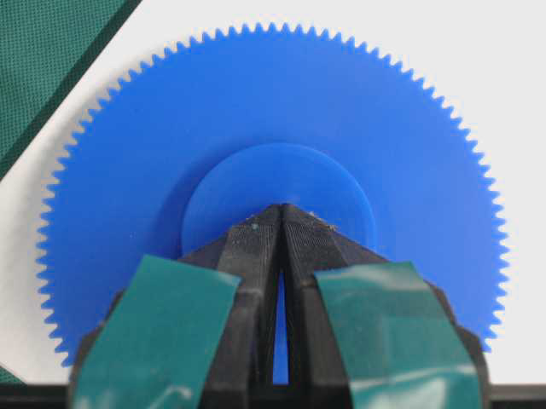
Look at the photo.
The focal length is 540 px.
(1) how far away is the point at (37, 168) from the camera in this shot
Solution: 0.163 metres.
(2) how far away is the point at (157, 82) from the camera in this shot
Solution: 0.165 metres.
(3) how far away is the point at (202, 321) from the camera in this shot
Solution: 0.074 metres.
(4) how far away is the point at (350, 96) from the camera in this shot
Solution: 0.167 metres.
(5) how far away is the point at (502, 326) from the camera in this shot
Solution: 0.168 metres.
